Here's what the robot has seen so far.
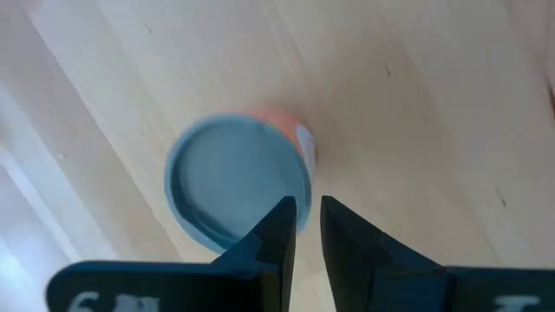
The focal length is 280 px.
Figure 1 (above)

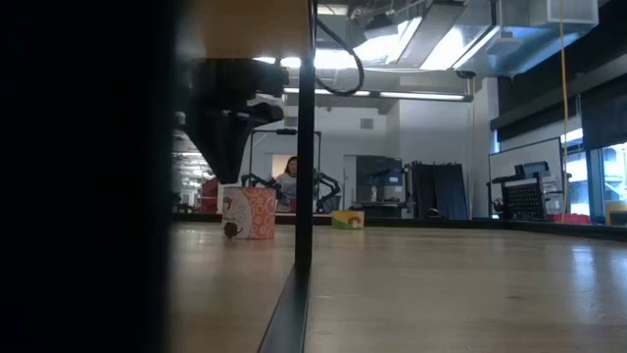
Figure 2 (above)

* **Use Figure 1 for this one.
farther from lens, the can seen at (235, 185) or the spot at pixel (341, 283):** the can seen at (235, 185)
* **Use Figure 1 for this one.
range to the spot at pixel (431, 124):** 151 mm
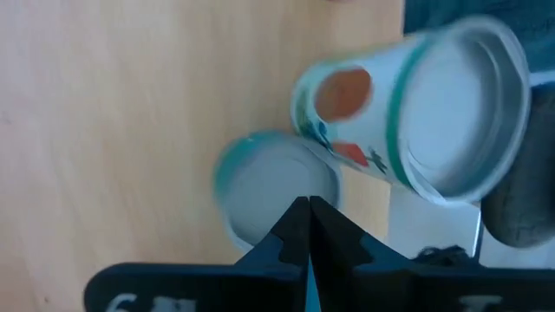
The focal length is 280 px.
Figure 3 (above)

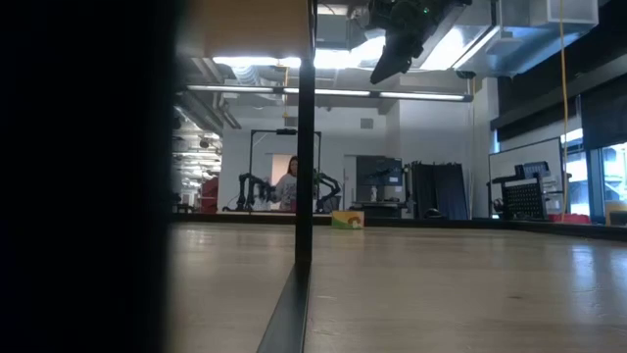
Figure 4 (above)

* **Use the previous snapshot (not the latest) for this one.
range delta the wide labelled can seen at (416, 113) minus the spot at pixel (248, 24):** -49 mm
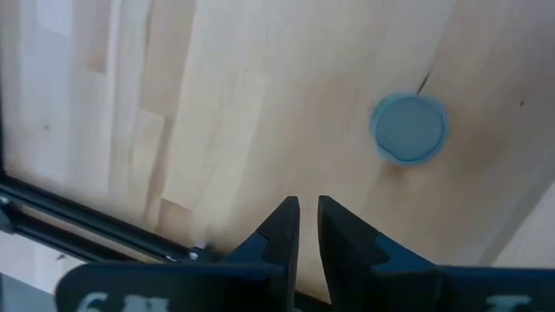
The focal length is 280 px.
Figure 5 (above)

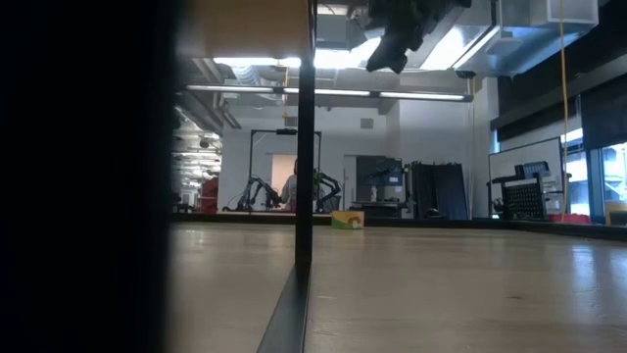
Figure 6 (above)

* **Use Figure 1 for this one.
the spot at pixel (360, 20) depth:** 146 mm
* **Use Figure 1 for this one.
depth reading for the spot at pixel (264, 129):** 118 mm
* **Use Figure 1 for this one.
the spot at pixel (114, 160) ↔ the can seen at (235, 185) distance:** 121 mm
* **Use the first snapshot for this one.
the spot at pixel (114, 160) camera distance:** 196 mm
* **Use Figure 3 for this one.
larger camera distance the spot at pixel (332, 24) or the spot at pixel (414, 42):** the spot at pixel (332, 24)
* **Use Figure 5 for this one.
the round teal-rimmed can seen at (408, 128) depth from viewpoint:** 256 mm
